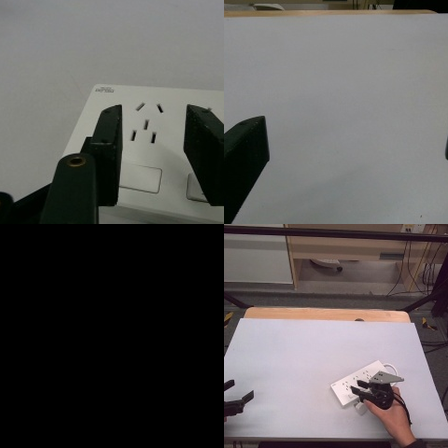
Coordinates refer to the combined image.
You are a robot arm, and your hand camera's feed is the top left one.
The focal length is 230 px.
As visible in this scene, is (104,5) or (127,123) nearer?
(127,123)

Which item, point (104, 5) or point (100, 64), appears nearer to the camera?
point (100, 64)

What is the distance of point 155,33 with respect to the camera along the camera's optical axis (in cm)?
24.6

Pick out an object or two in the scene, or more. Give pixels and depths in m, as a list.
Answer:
- flat white switch [140,180]: 0.124 m

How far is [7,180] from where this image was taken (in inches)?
6.85

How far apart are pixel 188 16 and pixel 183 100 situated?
0.494 ft

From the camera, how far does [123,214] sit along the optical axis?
0.13 meters

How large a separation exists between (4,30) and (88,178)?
0.33 meters

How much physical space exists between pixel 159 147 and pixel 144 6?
0.718 feet

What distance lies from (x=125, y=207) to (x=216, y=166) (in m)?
0.06

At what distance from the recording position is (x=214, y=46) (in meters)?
0.21

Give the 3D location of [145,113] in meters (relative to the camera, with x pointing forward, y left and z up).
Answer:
(0.151, -0.023, -0.001)

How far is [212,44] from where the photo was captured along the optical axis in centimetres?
21.4

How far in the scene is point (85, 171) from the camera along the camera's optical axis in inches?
2.58

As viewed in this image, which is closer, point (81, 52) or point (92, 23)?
point (81, 52)

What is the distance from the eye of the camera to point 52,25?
1.005 feet

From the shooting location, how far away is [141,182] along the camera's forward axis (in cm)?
12.3

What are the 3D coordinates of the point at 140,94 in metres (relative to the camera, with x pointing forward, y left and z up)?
(0.163, -0.021, 0.013)
